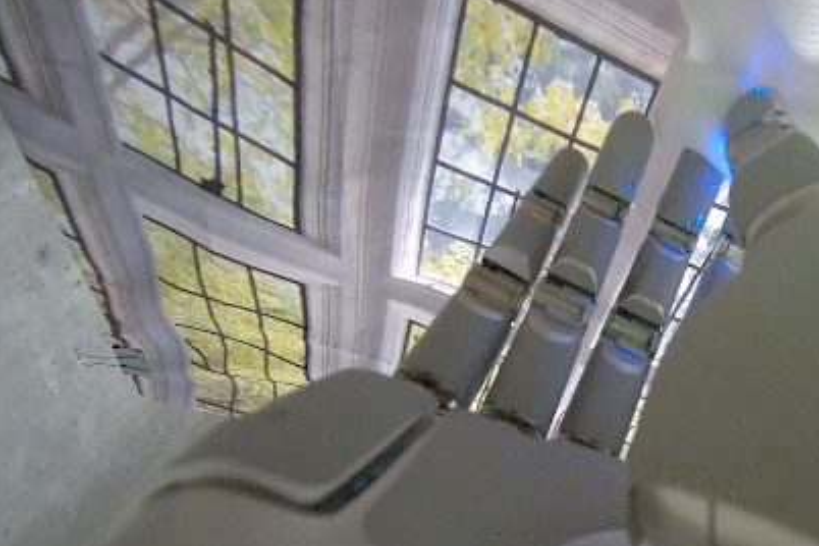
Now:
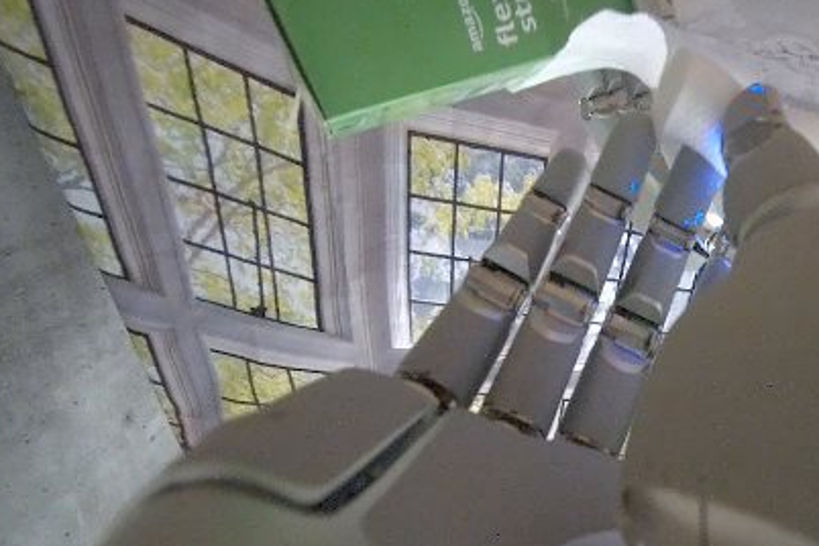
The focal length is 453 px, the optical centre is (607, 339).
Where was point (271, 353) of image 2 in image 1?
[228, 243]
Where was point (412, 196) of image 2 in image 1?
[454, 84]
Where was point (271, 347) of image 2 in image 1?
[228, 236]
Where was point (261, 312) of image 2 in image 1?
[216, 188]
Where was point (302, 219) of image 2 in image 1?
[286, 72]
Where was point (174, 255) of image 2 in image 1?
[86, 72]
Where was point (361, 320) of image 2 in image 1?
[355, 234]
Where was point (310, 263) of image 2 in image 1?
[292, 140]
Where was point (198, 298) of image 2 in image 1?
[125, 144]
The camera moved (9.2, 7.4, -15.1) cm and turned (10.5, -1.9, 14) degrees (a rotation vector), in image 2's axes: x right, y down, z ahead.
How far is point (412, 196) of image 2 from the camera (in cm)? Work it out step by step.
Same point in image 1: (454, 84)
Lens distortion: small, but non-square pixels can throw off triangulation
Depth by eye ≈ 56.3 cm
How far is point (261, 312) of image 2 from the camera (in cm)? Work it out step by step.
Same point in image 1: (216, 188)
Lens distortion: small, but non-square pixels can throw off triangulation
Depth by eye ≈ 61.8 cm
